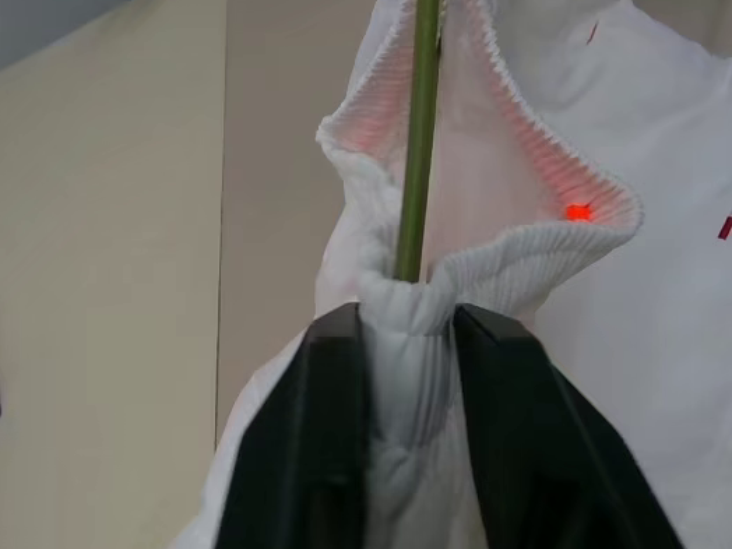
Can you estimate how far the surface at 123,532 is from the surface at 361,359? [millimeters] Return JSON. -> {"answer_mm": 282}
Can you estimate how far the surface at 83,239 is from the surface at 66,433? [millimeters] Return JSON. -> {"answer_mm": 173}
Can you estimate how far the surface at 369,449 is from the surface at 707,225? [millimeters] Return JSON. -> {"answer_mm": 226}
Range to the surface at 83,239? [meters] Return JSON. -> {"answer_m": 0.449}
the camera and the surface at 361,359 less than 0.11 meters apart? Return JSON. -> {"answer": true}
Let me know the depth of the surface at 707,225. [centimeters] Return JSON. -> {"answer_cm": 24.1}
